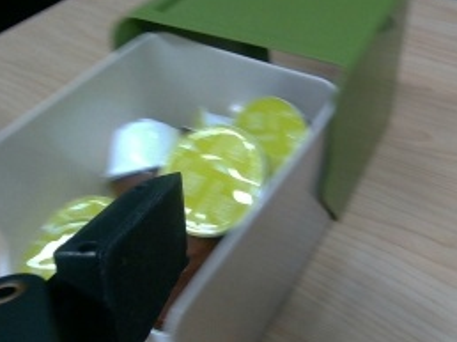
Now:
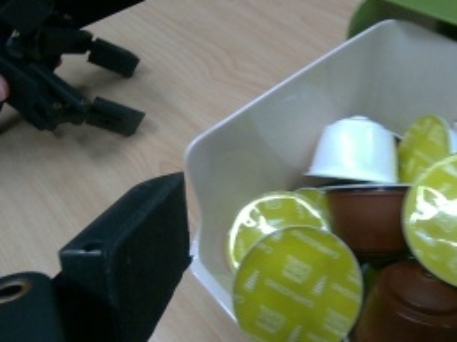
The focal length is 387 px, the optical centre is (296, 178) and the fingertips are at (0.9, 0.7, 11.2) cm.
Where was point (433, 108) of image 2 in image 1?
[214, 101]
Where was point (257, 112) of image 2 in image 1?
[51, 127]
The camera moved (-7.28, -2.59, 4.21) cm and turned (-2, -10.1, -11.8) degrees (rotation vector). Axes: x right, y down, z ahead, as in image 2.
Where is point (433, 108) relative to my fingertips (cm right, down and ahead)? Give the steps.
In image 1: (214, 101)
Lens distortion: small
Corrected for the turn = (214, 101) rotated by (2, 10.1, 11.8) degrees = (301, 80)
Parallax in x = 301 - 433 = -132 px
Pixels from centre = 301 - 296 = 5 px
Depth = (focal length * move right - pixels from centre * move ahead) / parallax = (387 * (-7.28) - 5 * 4.21) / (-132) = (-2817.36 - 21.05) / (-132) = -2838.41 / (-132) = 21.5 cm
Right of the camera = (x - centre x) * depth / focal length = (433 - 296) * 21.5 / 387 = 7.6 cm
Down from the camera = (y - centre y) * depth / focal length = (108 - 178) * 21.5 / 387 = -3.9 cm
Offset = (right, down, depth) - fingertips = (7.6, -3.9, 21.5) - (0.9, 0.7, 11.2) = (6.7, -4.6, 10.3) cm
Is that point where the fingertips would close? no
